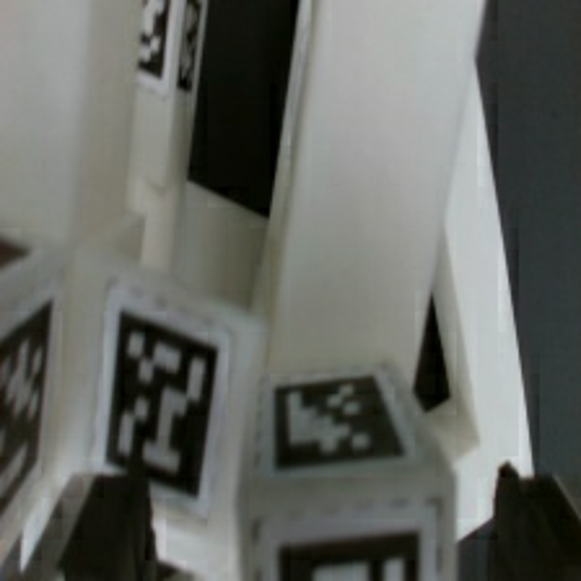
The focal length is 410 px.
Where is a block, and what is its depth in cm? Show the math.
Location: (346, 475)
Edges: (245, 474), (450, 474)
Size in pixels = 450 - 245 = 205 px
Real size ≈ 3.0 cm
Distance from the camera = focal length * real size / size in pixels = 410 * 3.0 / 205 = 6.0 cm
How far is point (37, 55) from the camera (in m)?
0.076
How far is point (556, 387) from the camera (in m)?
0.197
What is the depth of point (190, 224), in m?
0.178
